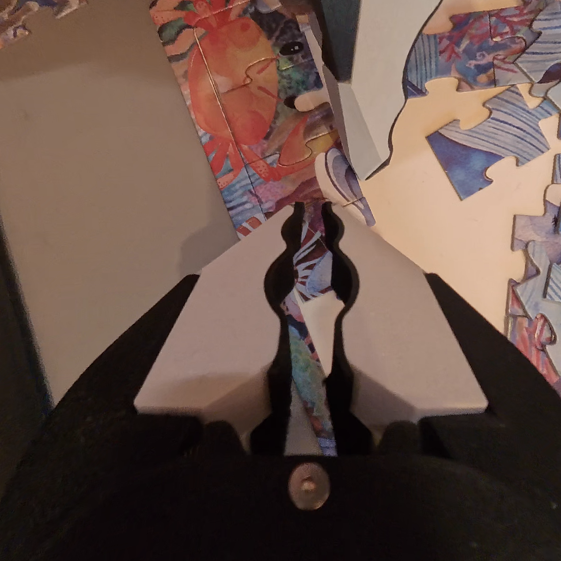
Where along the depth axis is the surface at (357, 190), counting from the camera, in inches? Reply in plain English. From the lens, the surface at (357, 190) is about 6.3 inches away.
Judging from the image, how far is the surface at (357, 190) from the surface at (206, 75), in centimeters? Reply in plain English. The distance separating the surface at (357, 190) and the surface at (206, 75) is roughly 8.7 centimeters.
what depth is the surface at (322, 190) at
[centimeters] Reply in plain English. The surface at (322, 190) has a depth from the camera of 16.1 centimeters.
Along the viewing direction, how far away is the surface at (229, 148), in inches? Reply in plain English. In camera coordinates, the surface at (229, 148) has a depth of 6.4 inches.
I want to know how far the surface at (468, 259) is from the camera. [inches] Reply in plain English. From where the picture was taken, the surface at (468, 259) is about 6.3 inches away.
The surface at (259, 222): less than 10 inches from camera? Yes
